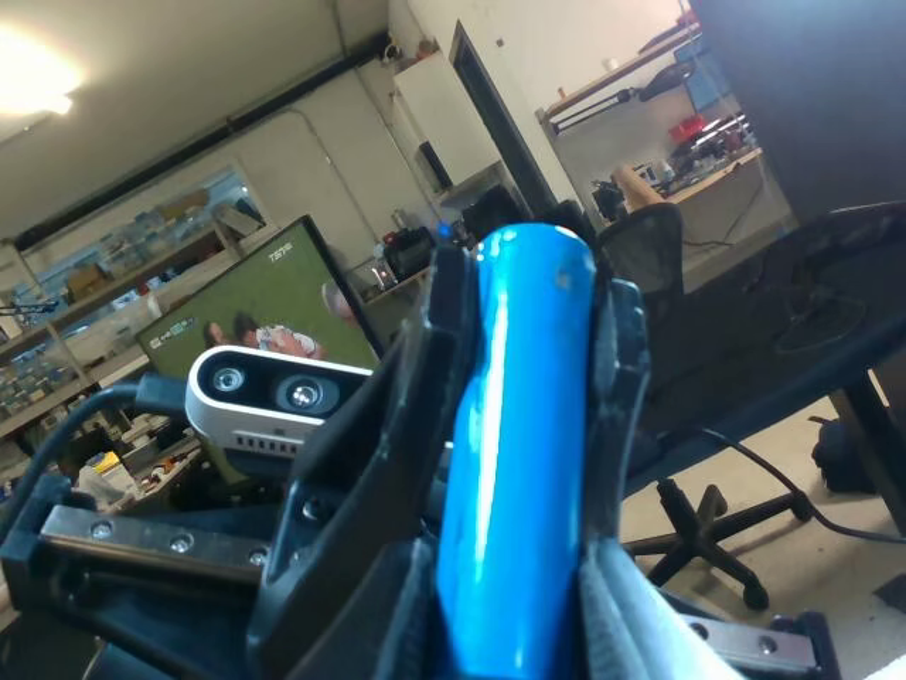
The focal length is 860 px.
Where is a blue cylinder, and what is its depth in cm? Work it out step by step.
Pixel: (515, 427)
Edges: (453, 446), (584, 457)
Size in pixels = sqrt((584 - 453)^2 + (457 - 446)^2) = 131 px
Physical size ≈ 1.7 cm
Distance from the camera = focal length * physical size / size in pixels = 860 * 1.7 / 131 = 11.2 cm
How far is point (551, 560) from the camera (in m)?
0.10
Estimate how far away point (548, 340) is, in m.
0.11
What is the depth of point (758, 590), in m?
2.12
